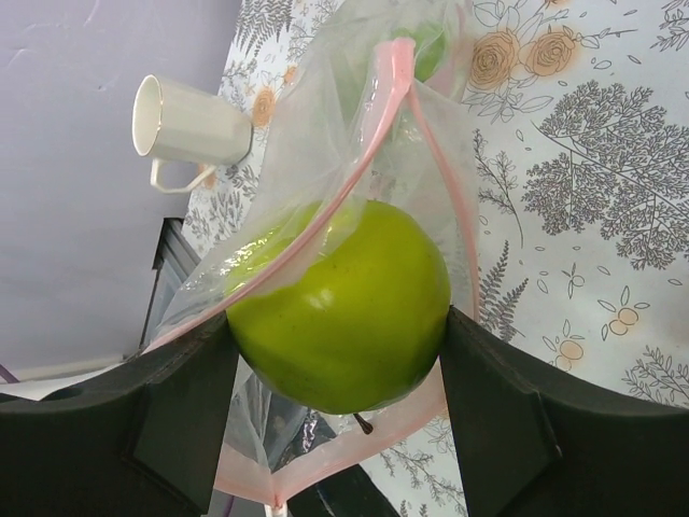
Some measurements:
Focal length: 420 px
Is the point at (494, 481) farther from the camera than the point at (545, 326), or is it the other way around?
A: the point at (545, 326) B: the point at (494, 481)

A

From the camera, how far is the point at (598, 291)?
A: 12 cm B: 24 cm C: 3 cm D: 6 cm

B

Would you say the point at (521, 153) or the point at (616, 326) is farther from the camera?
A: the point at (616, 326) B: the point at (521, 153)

B

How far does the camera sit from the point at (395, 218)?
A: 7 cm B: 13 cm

B

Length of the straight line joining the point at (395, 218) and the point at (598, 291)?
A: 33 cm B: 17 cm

B

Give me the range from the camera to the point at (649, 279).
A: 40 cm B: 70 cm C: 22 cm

C

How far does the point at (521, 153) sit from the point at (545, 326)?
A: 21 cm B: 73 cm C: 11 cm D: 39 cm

C

